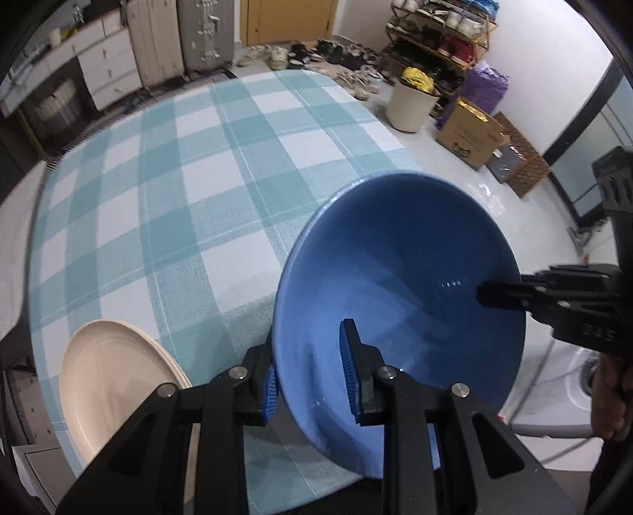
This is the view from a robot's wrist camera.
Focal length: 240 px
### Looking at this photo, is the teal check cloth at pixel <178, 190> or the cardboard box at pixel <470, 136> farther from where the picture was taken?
cardboard box

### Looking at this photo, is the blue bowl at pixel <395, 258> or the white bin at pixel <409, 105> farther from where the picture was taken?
white bin

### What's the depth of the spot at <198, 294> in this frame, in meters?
0.234

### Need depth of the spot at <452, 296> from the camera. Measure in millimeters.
157

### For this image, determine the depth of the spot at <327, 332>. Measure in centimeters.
13.7

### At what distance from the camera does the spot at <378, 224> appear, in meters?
0.141

